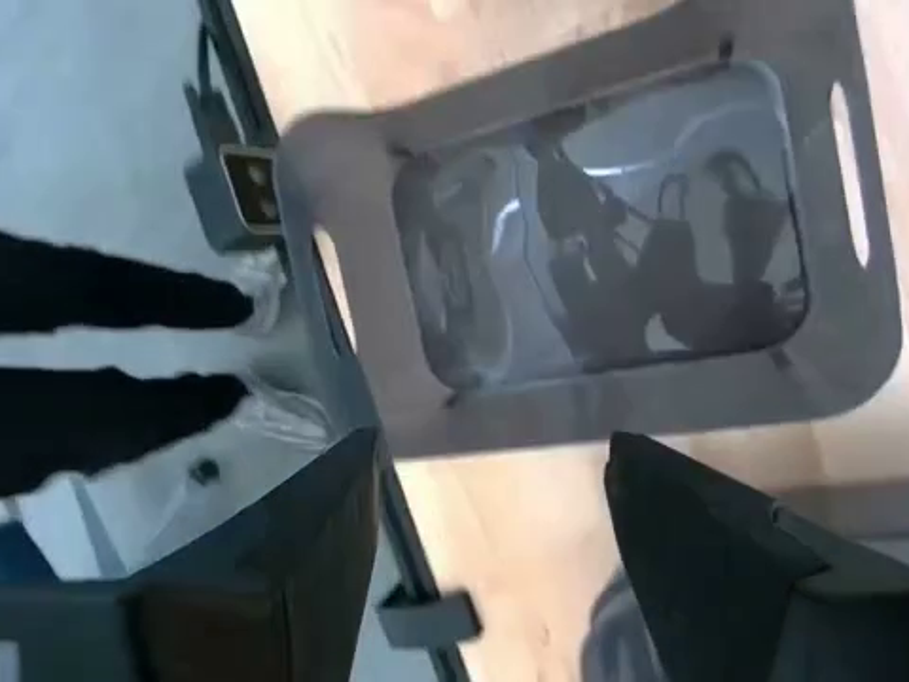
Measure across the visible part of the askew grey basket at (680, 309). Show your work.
Actual span ≈ 26.6 cm
Edges: (296, 274), (880, 191)
Span in the image = √((880 - 296)² + (274 - 191)²) = 590 px
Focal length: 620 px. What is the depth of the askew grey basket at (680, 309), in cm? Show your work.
Depth = focal length · actual span / span in the image = 620 · 26.6 / 590 = 28.0 cm
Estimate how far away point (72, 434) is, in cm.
87.9
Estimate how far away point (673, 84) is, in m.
0.260
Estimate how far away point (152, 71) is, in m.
1.433
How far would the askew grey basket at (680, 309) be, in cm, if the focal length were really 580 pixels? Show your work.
Depth = focal length · actual span / span in the image = 580 · 26.6 / 590 = 26.1 cm
